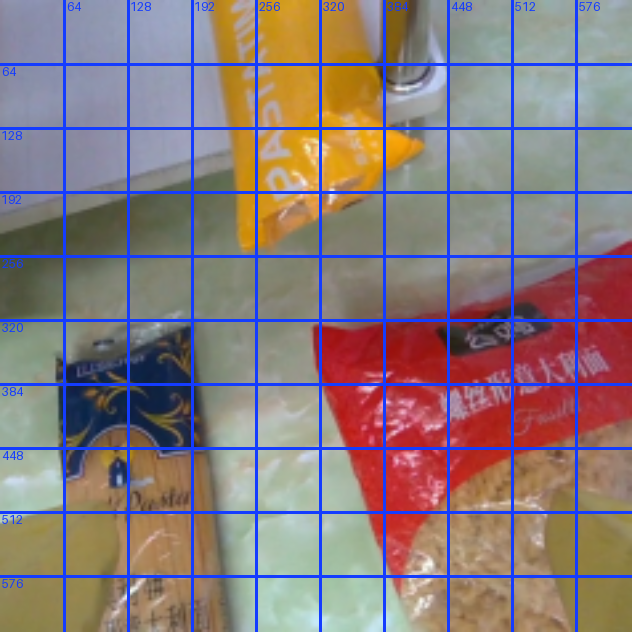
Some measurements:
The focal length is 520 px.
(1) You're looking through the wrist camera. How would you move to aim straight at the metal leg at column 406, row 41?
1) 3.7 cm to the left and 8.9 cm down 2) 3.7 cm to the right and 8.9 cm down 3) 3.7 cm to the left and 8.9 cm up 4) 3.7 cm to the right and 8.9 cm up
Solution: 4) 3.7 cm to the right and 8.9 cm up
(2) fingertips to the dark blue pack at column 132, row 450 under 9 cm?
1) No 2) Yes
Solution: 1) No
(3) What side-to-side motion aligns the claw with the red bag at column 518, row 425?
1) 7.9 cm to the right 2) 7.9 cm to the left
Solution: 1) 7.9 cm to the right
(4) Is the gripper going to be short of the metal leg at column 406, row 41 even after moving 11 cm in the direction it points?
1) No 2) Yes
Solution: 2) Yes
